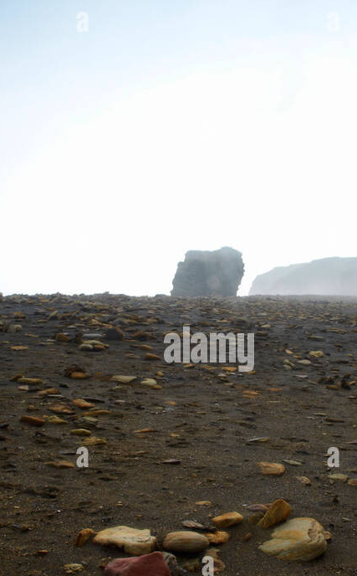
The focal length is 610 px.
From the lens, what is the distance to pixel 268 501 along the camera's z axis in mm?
4306

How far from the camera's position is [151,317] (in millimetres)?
13861

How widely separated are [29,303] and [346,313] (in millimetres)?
10261

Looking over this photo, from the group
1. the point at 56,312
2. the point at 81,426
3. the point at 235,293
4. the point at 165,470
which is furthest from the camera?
the point at 235,293

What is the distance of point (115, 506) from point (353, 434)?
10.5ft

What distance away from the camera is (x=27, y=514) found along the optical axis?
12.6 feet

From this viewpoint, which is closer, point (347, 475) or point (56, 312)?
point (347, 475)

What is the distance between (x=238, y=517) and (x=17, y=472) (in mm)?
1792

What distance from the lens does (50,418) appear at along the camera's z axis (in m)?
6.10

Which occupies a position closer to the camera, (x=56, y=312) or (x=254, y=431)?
(x=254, y=431)

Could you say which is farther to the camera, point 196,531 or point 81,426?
point 81,426

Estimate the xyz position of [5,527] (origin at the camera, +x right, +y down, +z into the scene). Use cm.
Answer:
(-107, 147, 364)

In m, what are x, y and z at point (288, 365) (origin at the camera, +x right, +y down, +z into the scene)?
(1.80, 1.28, 9.91)

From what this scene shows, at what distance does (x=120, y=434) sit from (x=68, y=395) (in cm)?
147

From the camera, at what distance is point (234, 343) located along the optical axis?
1147cm

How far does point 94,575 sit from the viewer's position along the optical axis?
3.13m

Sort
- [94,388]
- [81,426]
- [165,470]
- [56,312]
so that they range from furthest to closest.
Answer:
[56,312] → [94,388] → [81,426] → [165,470]

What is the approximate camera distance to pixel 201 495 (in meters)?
4.37

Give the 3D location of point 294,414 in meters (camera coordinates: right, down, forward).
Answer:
(1.37, 1.49, 7.07)

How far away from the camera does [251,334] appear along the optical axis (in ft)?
40.5

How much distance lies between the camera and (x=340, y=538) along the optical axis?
12.3ft

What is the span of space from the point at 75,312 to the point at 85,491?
9459 millimetres

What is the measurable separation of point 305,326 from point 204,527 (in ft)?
37.7
